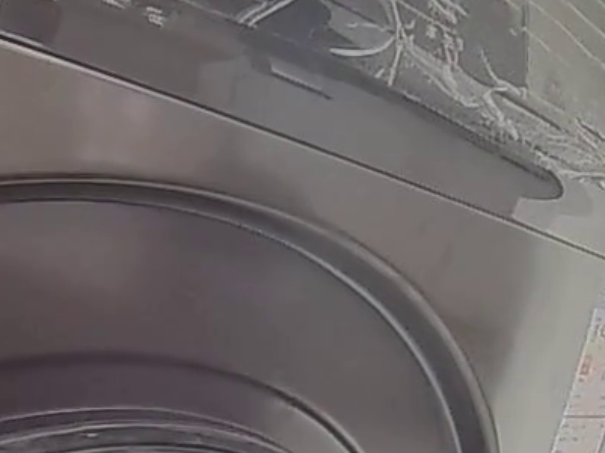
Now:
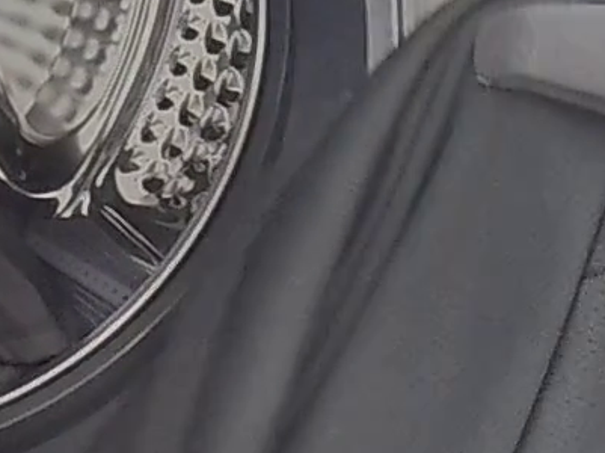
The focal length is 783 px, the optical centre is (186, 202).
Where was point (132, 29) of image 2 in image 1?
out of view
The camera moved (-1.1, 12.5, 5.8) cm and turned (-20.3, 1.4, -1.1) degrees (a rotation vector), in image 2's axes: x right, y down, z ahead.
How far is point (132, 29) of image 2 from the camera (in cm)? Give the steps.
Same point in image 1: out of view, so can't triangulate
Depth by eye ≈ 57.9 cm
